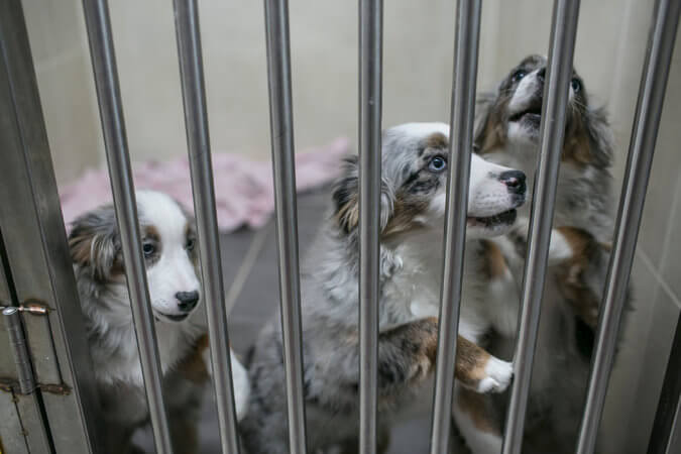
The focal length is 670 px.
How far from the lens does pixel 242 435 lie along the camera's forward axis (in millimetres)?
833

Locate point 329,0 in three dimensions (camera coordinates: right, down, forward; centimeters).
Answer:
(-3, -68, 199)

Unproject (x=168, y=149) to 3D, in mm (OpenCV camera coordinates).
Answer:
(-560, -252, 2180)

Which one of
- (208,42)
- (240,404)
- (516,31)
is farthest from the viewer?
(208,42)

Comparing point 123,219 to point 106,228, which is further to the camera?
point 106,228

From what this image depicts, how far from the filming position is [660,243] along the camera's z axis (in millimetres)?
768

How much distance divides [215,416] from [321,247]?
301 mm

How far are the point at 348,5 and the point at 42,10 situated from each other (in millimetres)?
917

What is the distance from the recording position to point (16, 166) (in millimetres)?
554

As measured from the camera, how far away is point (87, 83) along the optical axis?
75.1 inches

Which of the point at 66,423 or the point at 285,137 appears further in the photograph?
the point at 66,423

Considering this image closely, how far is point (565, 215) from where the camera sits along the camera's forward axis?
774mm

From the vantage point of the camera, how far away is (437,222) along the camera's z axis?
687 millimetres

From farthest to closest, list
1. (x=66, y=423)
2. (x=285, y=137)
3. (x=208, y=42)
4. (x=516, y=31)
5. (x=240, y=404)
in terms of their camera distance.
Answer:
(x=208, y=42), (x=516, y=31), (x=240, y=404), (x=66, y=423), (x=285, y=137)

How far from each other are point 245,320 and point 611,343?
2.55ft

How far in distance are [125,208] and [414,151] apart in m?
0.29

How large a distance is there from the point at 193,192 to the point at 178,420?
0.38 meters

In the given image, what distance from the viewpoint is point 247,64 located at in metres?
2.10

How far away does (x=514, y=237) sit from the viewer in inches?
29.7

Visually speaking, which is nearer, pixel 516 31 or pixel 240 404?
pixel 240 404

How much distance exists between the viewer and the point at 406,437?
84cm

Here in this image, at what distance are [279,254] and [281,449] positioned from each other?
37 cm

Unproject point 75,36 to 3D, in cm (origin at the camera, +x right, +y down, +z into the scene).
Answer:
(-72, -51, 181)
